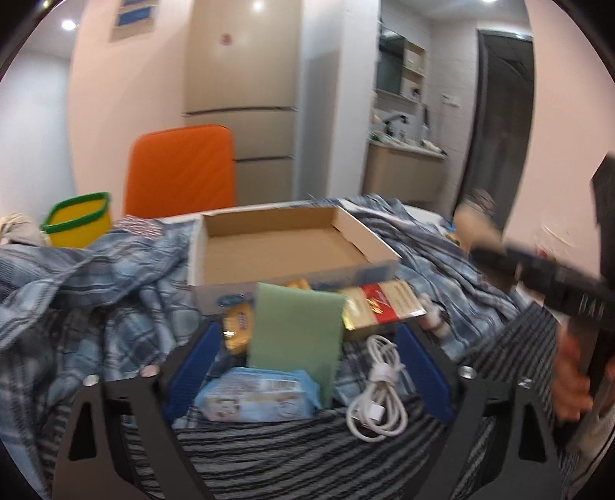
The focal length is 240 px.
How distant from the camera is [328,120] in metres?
1.201

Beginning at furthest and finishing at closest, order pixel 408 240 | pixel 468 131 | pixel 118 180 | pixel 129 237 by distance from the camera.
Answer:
1. pixel 468 131
2. pixel 118 180
3. pixel 408 240
4. pixel 129 237

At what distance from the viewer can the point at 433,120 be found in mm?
1696

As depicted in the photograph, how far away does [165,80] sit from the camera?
37.55 inches

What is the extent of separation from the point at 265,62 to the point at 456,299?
1.122 m

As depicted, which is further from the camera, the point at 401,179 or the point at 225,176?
the point at 401,179

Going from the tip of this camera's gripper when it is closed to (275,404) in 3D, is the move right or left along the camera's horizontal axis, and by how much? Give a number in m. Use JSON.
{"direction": "left", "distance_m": 0.020}

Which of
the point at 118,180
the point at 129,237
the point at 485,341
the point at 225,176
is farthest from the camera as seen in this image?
the point at 118,180

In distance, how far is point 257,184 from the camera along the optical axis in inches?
43.58

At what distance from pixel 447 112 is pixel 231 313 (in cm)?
229.9

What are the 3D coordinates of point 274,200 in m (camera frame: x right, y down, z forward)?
(-0.166, -0.290, 1.189)

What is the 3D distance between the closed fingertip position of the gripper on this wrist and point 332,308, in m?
0.053

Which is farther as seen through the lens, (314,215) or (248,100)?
(248,100)

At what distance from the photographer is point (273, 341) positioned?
175 millimetres

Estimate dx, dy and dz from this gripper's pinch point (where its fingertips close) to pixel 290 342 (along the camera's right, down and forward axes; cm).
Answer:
(-1.3, 3.2, 4.4)

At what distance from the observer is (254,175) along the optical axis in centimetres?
107.3

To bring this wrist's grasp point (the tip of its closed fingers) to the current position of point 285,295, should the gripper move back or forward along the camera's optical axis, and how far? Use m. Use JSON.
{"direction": "forward", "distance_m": 0.050}

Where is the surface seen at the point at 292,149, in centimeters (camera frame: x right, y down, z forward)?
(-7.0, -52.7, 107.3)

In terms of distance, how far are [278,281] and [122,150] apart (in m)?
1.614

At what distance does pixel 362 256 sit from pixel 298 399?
0.853ft

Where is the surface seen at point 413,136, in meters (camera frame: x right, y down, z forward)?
(1.001, -1.128, 1.844)

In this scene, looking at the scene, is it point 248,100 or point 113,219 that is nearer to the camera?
point 248,100

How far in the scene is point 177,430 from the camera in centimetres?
10.9

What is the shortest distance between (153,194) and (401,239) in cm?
66.4

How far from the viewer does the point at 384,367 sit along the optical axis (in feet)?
0.533

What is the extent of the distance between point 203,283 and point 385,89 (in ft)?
6.519

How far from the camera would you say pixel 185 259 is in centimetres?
32.0
